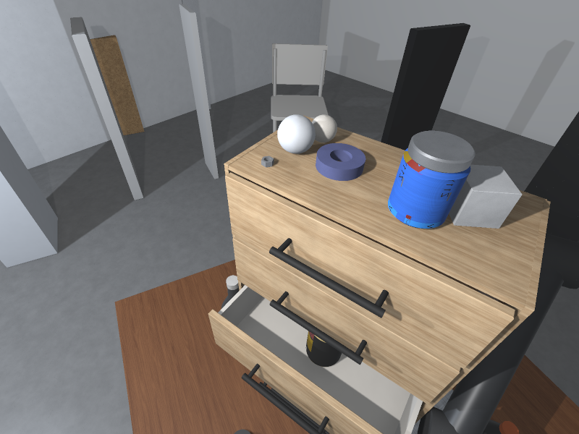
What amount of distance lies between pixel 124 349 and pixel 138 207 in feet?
5.082

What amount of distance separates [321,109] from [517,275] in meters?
2.350

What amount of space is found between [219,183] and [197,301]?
5.206 feet

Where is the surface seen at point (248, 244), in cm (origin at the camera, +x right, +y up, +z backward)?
(-6.9, -4.6, -54.2)

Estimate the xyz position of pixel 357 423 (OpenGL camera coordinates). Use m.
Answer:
(0.100, -0.303, -0.470)

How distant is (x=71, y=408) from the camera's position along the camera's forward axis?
135.2cm

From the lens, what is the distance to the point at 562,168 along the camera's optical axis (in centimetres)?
202.9

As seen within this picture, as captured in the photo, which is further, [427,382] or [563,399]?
[563,399]

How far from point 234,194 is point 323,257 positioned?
0.160m

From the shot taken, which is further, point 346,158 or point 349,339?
point 349,339

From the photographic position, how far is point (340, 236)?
38.9 cm

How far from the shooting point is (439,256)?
0.351 meters

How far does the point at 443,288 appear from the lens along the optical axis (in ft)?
1.118

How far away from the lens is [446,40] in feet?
6.104

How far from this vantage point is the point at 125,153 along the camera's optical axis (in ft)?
6.850

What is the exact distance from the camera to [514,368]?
489 millimetres

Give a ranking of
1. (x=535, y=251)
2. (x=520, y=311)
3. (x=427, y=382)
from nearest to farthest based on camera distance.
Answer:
(x=520, y=311) < (x=535, y=251) < (x=427, y=382)
